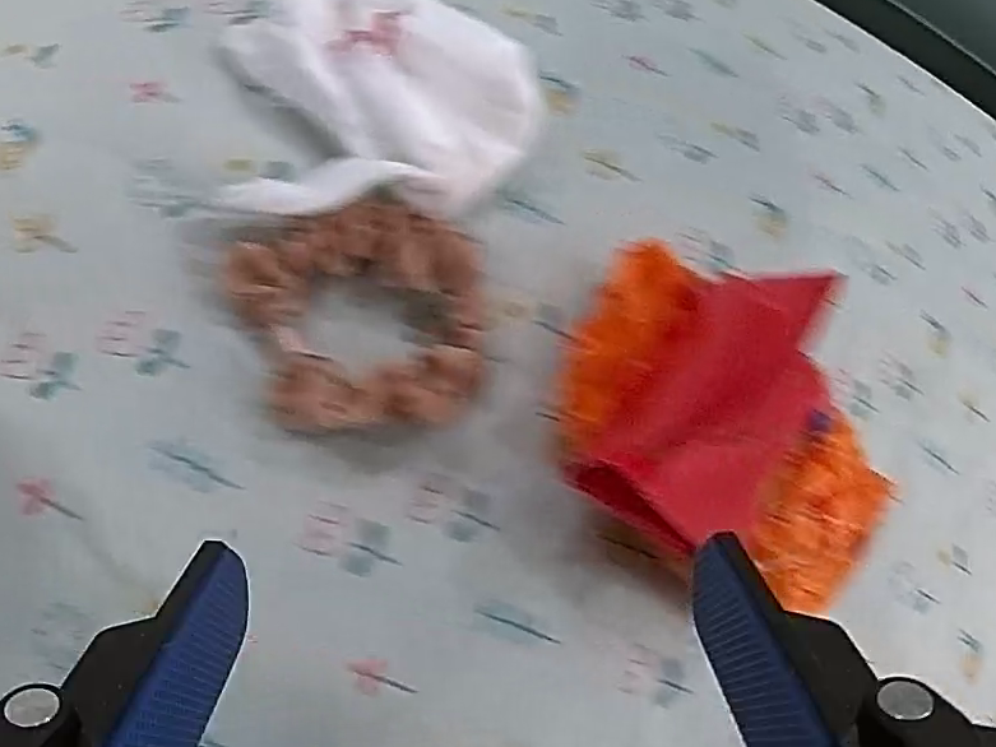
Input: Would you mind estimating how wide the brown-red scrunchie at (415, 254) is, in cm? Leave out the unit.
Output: 6.8
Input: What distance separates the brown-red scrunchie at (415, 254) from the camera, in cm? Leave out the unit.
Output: 22.2
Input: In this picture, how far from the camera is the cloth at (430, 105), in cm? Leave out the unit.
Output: 24.3
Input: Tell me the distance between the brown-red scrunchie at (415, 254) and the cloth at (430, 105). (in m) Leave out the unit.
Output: 0.054
